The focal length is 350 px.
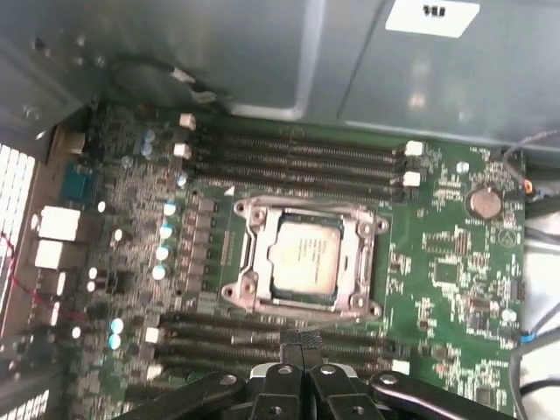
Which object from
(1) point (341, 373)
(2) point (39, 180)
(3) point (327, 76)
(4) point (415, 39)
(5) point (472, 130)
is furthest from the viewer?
(5) point (472, 130)

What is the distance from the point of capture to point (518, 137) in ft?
0.736

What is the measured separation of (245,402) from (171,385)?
13.4cm

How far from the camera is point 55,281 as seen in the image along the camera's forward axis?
0.212 meters

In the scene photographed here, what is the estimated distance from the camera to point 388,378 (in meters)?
0.111

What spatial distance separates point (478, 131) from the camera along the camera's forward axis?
0.737 ft

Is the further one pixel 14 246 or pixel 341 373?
pixel 14 246

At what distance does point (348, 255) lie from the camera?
0.734 ft

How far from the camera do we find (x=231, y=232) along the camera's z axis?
0.763 feet

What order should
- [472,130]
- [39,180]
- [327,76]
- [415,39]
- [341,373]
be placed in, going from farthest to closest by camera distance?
1. [472,130]
2. [39,180]
3. [327,76]
4. [415,39]
5. [341,373]

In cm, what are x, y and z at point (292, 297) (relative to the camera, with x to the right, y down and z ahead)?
(0.8, 5.3, 22.3)

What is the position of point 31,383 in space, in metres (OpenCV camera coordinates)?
(-0.140, 0.095, 0.192)

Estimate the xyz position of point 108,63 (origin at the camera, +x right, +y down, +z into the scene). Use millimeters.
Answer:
(-96, -85, 192)

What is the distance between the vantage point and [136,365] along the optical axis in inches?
8.68

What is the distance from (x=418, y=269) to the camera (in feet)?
0.753

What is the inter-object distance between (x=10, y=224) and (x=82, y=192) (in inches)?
1.99

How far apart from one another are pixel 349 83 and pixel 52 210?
0.187 m

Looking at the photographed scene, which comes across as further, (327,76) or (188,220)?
(188,220)

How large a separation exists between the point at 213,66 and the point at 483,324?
23.3 cm

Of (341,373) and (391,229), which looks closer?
(341,373)

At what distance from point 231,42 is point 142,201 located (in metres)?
0.123

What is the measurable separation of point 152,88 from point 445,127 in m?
0.191

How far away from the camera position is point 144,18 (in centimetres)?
15.8
